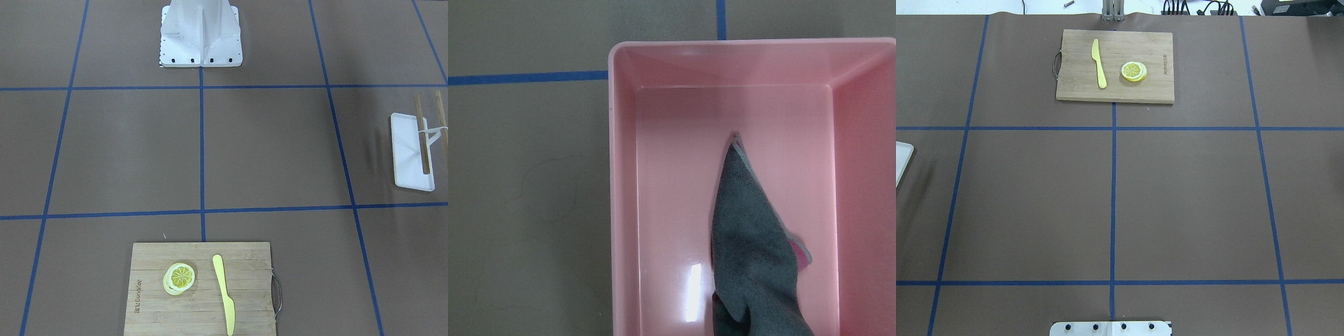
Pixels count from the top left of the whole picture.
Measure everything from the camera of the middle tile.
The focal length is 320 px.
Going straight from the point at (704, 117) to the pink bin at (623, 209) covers 14.3 centimeters.
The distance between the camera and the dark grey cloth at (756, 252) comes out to 32.4 centimeters.
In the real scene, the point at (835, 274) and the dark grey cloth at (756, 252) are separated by 11.2 centimeters, point to point.
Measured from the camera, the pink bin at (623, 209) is 29.3 centimeters away.
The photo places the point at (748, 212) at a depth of 34.7 centimeters.
